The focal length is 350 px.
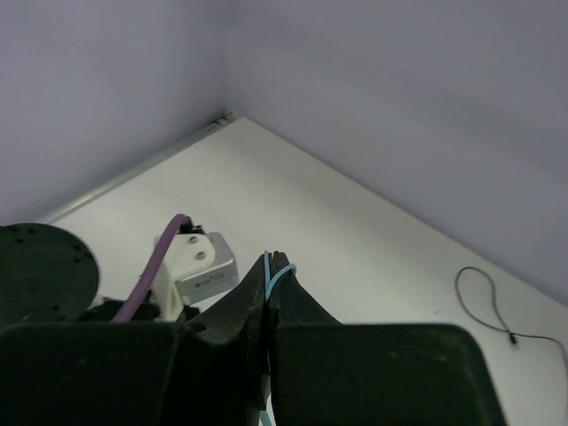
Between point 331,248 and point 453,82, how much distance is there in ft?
1.191

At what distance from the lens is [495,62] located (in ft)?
1.743

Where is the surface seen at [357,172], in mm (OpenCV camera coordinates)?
(166, -100, 815)

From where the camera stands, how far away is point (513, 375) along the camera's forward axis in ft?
1.854

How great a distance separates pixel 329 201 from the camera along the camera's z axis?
2.560 ft

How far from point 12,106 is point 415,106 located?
0.684 m

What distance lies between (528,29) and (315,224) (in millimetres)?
464

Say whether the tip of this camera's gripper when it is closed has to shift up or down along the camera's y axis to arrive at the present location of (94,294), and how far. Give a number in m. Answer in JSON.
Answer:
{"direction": "down", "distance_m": 0.021}

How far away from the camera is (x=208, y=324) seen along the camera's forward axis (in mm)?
76

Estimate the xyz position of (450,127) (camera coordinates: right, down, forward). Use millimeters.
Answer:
(296, -159, 627)

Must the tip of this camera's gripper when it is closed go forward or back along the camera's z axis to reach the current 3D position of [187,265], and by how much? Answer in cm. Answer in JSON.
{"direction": "forward", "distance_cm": 8.2}

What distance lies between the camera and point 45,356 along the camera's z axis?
3.2cm

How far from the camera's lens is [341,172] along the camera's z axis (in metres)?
0.846

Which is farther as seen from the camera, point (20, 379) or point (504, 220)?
point (504, 220)

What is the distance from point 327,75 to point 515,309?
582 mm

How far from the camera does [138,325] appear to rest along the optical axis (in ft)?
0.112

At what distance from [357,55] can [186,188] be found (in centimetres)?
43.6

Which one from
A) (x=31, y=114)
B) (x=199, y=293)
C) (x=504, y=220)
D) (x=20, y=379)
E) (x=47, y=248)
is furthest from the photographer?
(x=504, y=220)

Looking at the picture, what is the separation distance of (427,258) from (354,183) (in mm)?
240

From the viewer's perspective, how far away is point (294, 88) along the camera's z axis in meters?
0.791

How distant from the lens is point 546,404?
0.542m

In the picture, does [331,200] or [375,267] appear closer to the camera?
[375,267]

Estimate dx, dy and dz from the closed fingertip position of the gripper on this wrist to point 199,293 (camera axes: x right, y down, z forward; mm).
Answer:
(-54, 34, 91)

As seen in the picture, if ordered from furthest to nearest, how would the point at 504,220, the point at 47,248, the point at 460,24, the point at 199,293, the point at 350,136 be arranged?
the point at 350,136 → the point at 504,220 → the point at 460,24 → the point at 199,293 → the point at 47,248

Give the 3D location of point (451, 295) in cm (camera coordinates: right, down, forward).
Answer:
(31.1, 15.1, 65.4)

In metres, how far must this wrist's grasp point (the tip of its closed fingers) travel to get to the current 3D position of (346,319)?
0.489
